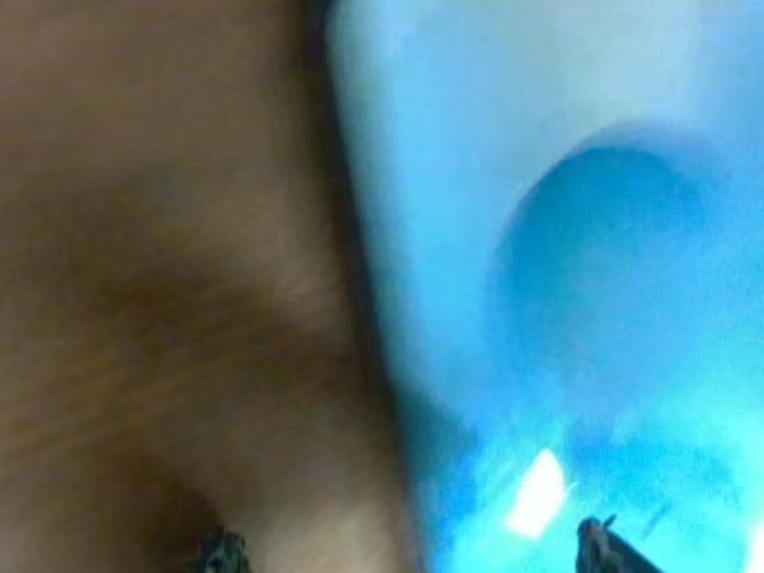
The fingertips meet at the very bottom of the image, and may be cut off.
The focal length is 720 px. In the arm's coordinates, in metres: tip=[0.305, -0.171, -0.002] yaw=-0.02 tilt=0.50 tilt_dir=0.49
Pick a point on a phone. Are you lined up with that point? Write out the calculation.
Phone: pixel (565, 67)
Where the gripper would land: (368, 520)
Error right in the picture ≈ 0.025 m
Error up in the picture ≈ 0.065 m
Picture right, in the arm's axes = (cos(yaw), sin(yaw)) = (cos(-0.02), sin(-0.02)) = (1.000, -0.020)
Picture up, in the arm's axes = (-sin(yaw), cos(yaw)) = (0.020, 1.000)
Move = error right × picture right + error up × picture up = 0.025 × (1.000, -0.020) + 0.065 × (0.020, 1.000) = (0.026, 0.065) m
New position = tip + move = (0.305, -0.171) + (0.026, 0.065) = (0.331, -0.106) m
Length of the move = √(0.026² + 0.065²) = 0.070 m
Lined up (within 0.02 m)? 0.070 ≥ 0.02, so no
